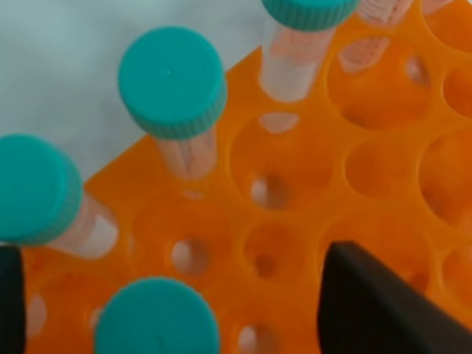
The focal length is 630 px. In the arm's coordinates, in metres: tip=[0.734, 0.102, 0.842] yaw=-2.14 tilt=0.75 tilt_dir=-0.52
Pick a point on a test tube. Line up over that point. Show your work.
Test tube: pixel (156, 333)
Going straight down, the gripper lands at: (174, 289)
Gap right in the picture ≈ -0.003 m
Gap up in the picture ≈ -0.009 m
Picture right, in the arm's axes = (cos(yaw), sin(yaw)) = (cos(-2.14), sin(-2.14)) = (-0.539, -0.842)
Picture up, in the arm's axes = (-sin(yaw), cos(yaw)) = (0.842, -0.539)
Move = gap right × picture right + gap up × picture up = -0.003 × (-0.539, -0.842) + (-0.009) × (0.842, -0.539) = (-0.006, 0.007) m
Goal = tip + move = (0.734, 0.102) + (-0.006, 0.007) = (0.728, 0.109) m
Distance to move = √((-0.006)² + 0.007²) = 0.009 m
Lined up before the move (within 0.02 m)? 0.009 < 0.02, so yes
